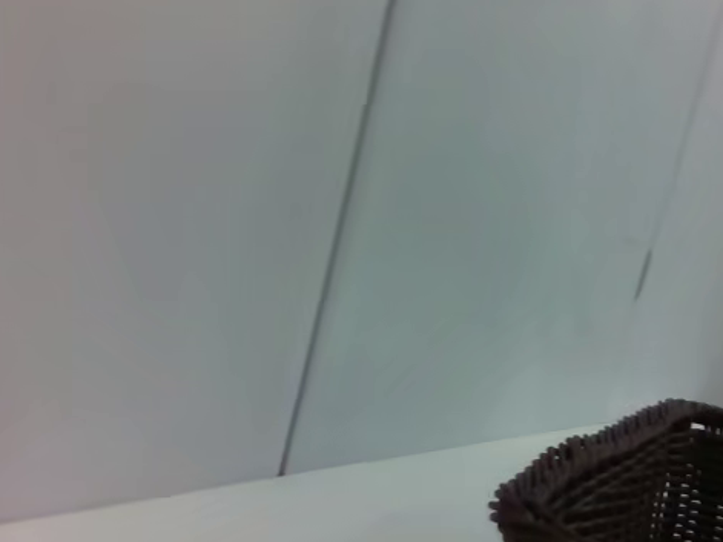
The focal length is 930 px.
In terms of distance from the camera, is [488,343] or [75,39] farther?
[488,343]

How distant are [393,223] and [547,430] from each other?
290mm

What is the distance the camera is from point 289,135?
46.0 cm

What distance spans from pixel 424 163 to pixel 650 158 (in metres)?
0.27

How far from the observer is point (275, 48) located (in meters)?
0.44

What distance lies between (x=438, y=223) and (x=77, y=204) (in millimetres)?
239

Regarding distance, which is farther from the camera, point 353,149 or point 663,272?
point 663,272

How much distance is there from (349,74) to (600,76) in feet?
0.79

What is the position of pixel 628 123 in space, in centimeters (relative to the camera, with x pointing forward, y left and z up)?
(69.2, -19.6, 10.8)

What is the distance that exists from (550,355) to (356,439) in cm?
20.8

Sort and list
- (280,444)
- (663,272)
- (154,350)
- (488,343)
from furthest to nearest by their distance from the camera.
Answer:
(663,272) → (488,343) → (280,444) → (154,350)

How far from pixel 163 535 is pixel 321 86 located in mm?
228

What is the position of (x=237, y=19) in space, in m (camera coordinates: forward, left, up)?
(0.420, 0.055, 0.113)

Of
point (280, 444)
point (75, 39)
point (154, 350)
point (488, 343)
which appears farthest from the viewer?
point (488, 343)

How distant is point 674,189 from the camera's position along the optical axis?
77.9cm

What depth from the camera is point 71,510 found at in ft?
1.40

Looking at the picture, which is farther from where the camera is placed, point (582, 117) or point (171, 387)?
point (582, 117)

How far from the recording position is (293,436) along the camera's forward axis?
1.723 feet

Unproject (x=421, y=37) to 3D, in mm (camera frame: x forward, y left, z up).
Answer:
(508, -32, 126)

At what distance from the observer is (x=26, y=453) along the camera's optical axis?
15.95 inches

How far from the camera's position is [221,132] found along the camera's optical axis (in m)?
0.43

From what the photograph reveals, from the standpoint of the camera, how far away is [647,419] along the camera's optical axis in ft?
1.49

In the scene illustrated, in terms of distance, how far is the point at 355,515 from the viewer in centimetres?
50.3
